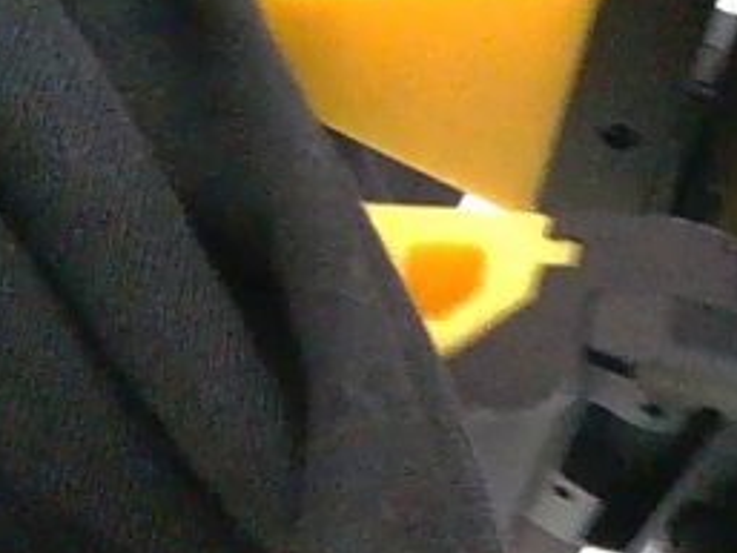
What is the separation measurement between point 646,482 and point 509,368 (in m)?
0.03

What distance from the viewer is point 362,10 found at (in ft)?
0.53

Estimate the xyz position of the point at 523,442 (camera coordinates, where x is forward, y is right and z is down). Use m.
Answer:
(0.111, 0.015, 0.017)

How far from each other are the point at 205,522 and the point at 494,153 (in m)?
0.10

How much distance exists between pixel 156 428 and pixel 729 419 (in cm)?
5.6

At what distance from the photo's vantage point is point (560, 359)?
0.358 ft

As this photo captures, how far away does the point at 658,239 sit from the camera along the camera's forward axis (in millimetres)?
116

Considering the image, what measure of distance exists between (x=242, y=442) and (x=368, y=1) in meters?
0.09

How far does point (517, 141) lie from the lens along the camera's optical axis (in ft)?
0.57

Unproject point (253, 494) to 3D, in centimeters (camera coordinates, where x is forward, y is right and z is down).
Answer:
(9.3, -0.9, 1.8)

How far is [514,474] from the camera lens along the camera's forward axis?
11.5 centimetres

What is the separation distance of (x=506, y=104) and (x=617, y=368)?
6.8cm

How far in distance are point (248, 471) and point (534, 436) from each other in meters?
0.03

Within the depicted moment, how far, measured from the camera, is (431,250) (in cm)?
12.2

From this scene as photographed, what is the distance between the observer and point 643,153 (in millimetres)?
166

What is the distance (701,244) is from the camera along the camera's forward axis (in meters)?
0.12

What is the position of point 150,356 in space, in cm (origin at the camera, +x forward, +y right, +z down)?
(9.3, -1.8, 0.7)

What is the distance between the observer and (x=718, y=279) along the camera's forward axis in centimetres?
11.2
